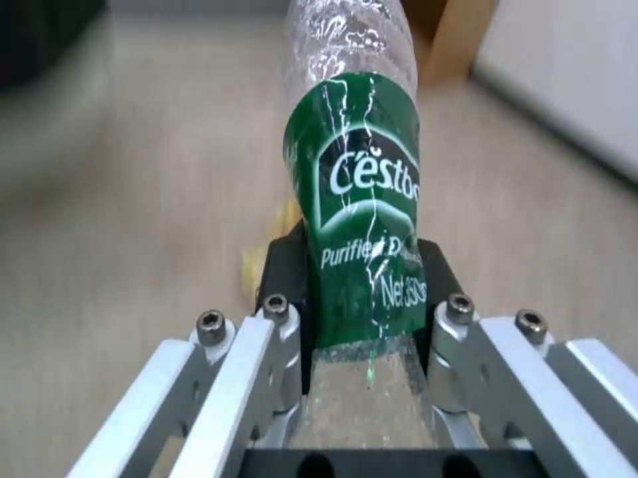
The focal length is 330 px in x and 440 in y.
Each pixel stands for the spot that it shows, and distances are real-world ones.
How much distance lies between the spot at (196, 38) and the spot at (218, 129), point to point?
23.1 centimeters

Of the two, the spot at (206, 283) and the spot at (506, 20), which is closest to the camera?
The spot at (206, 283)

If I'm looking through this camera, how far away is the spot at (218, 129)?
50.6 centimeters

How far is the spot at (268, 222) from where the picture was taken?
43.1 centimeters

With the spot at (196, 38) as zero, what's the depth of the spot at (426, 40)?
24.9 centimeters

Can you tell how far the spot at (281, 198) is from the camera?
46.1 centimeters

